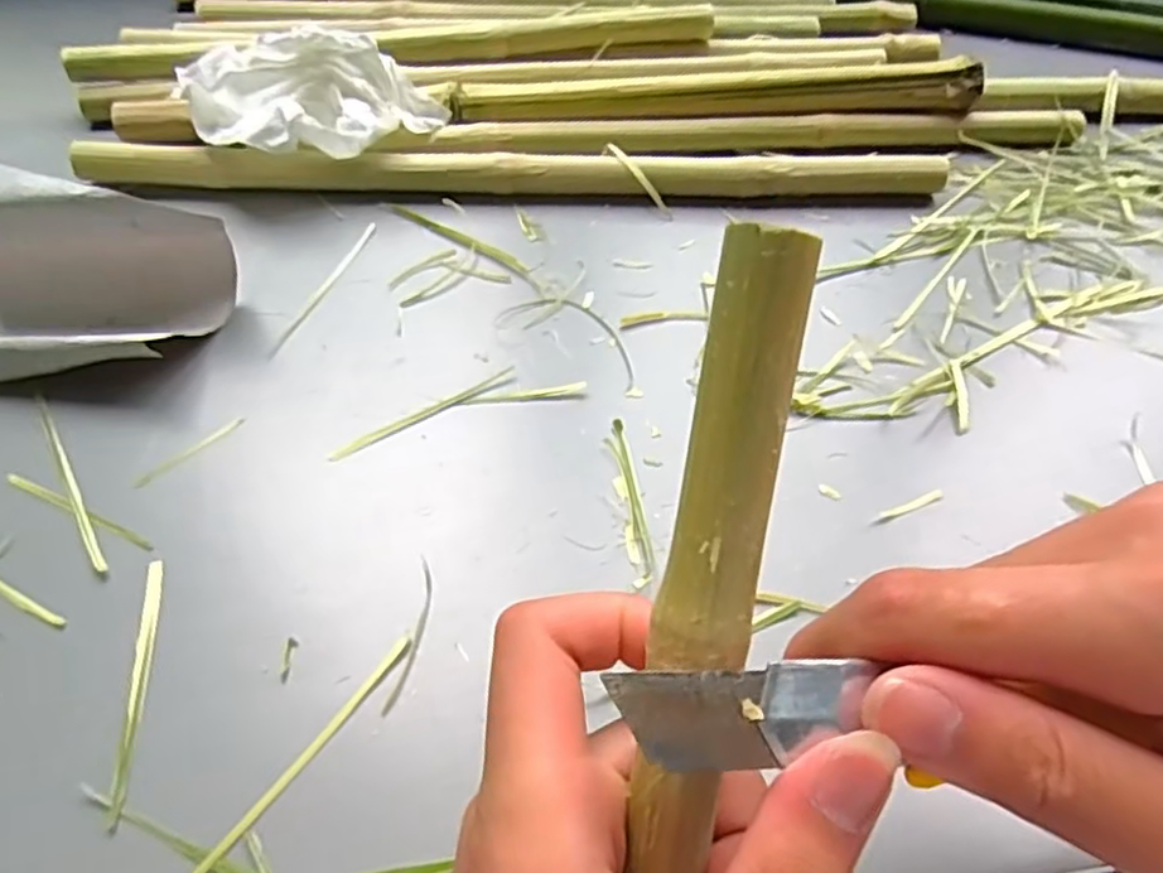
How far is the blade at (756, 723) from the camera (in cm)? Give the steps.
Edge pixels: (606, 692), (880, 673)
Physical size ~ 5.1 cm
Size in the image = sqrt((880 - 606)**2 + (692 - 673)**2) = 275 px
Focal length ~ 800 px
Distance = focal length * physical size / size in the image = 800 * 5.1 / 275 = 14.8 cm
